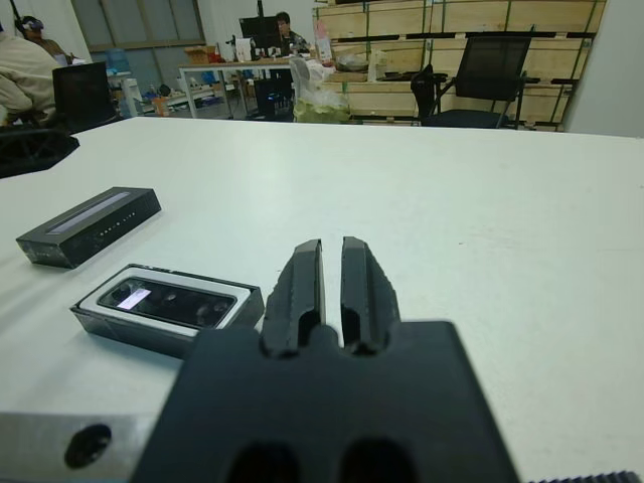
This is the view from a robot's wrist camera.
the lid seen at (89, 225) range from camera (meters)	0.258
depth to the box seen at (166, 308) (meters)	0.176
camera depth of the surface at (570, 361) (meters)	0.157
depth at the surface at (264, 77) (meters)	3.468
distance camera to the surface at (54, 31) (meters)	2.500
